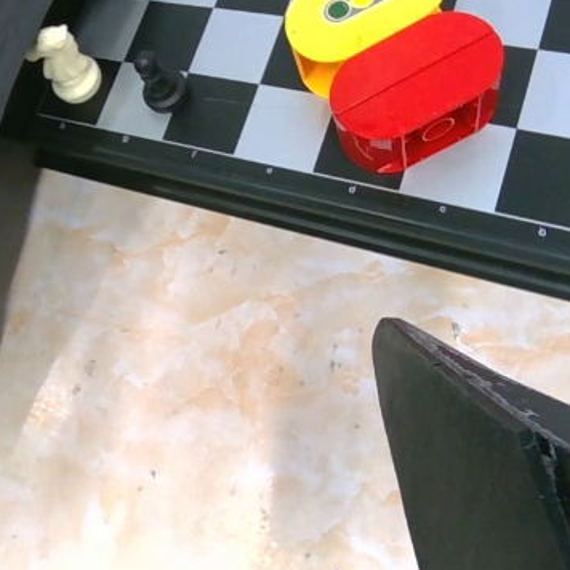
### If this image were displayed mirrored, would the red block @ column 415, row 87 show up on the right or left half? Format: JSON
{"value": "left"}

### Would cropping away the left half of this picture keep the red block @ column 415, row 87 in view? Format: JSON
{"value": "yes"}

